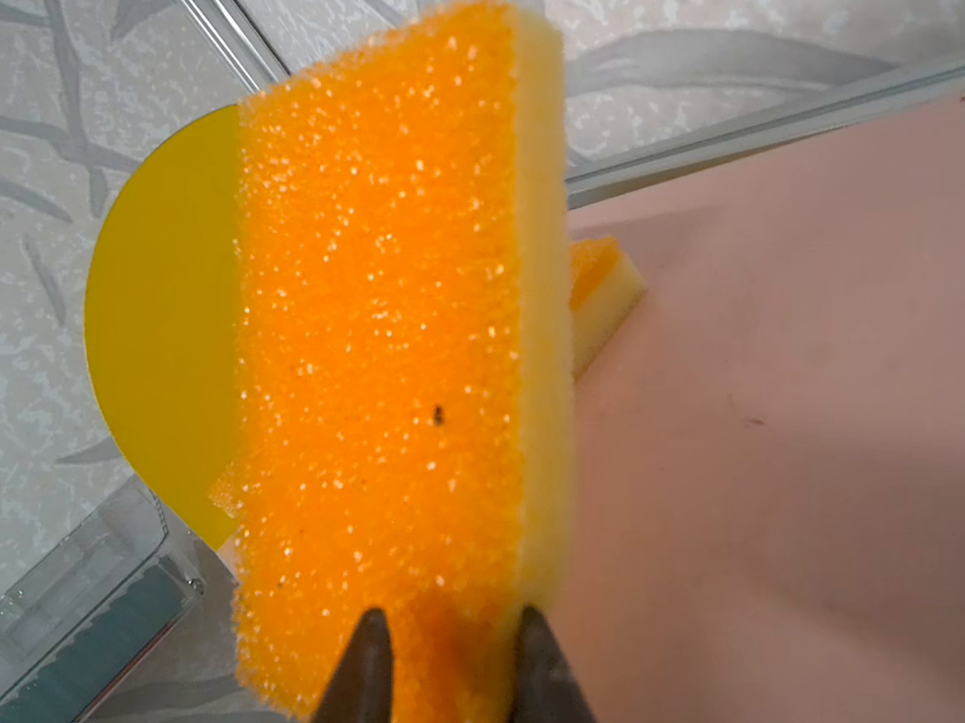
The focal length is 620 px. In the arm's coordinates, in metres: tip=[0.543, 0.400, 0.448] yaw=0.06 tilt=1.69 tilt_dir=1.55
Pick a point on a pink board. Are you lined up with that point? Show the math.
Pink board: pixel (959, 557)
Going straight down, the gripper lands at: (448, 647)
Error right in the image ≈ 0.068 m
Error up in the image ≈ -0.004 m
Image right, in the arm's axes = (cos(yaw), sin(yaw)) = (cos(0.06), sin(0.06)) = (0.998, 0.060)
Image up, in the arm's axes = (-sin(yaw), cos(yaw)) = (-0.060, 0.998)
Move = error right · image right + error up · image up = 0.068 · (0.998, 0.060) + (-0.004) · (-0.060, 0.998) = (0.068, 0.000) m
Goal = tip + move = (0.543, 0.400) + (0.068, 0.000) = (0.611, 0.400) m
Length of the move = √(0.068² + 0.000²) = 0.068 m
Lined up (within 0.02 m)? 0.068 ≥ 0.02, so no
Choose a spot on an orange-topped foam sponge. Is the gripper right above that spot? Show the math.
Orange-topped foam sponge: pixel (397, 484)
Going straight down, the gripper lands at: (448, 647)
Error right in the image ≈ 0.002 m
Error up in the image ≈ 0.017 m
Image right, in the arm's axes = (cos(yaw), sin(yaw)) = (cos(0.06), sin(0.06)) = (0.998, 0.060)
Image up, in the arm's axes = (-sin(yaw), cos(yaw)) = (-0.060, 0.998)
Move = error right · image right + error up · image up = 0.002 · (0.998, 0.060) + 0.017 · (-0.060, 0.998) = (0.001, 0.017) m
Goal = tip + move = (0.543, 0.400) + (0.001, 0.017) = (0.544, 0.417) m
Length of the move = √(0.001² + 0.017²) = 0.017 m
Lined up (within 0.02 m)? 0.017 < 0.02, so yes
